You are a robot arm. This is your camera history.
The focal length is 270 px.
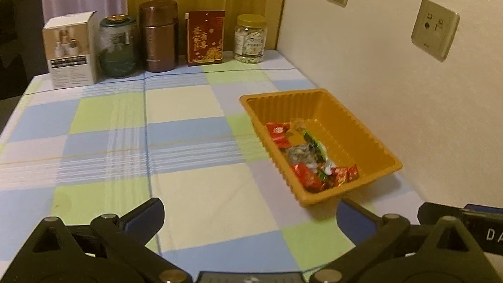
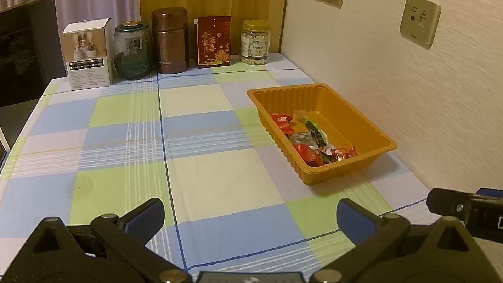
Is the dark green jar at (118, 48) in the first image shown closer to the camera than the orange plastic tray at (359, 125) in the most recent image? No
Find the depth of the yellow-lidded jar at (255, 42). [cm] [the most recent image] 81.1
